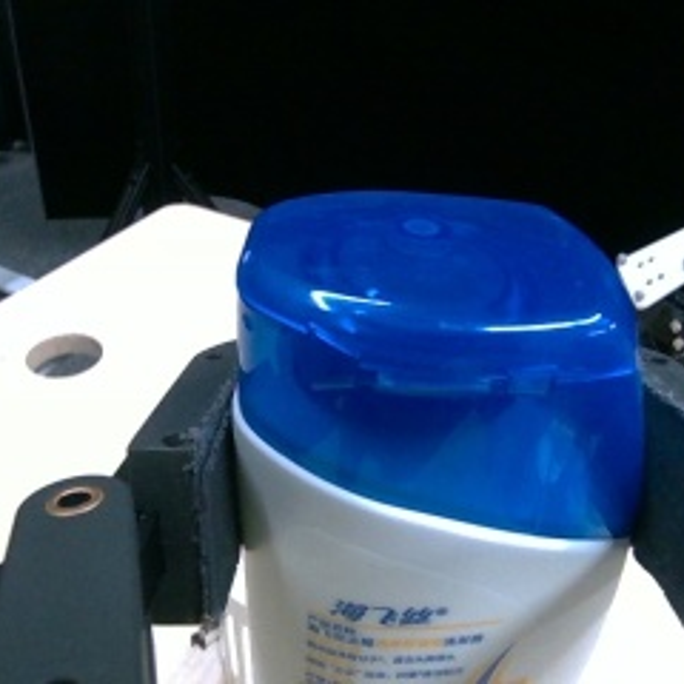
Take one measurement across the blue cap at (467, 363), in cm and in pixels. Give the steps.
Actual size ≈ 4.8 cm
Edges: (240, 346), (638, 376)
Size in the image = √((638 - 240)² + (376 - 346)²) = 399 px
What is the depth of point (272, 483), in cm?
7.6
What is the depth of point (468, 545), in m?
0.07
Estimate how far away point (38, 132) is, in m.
1.43
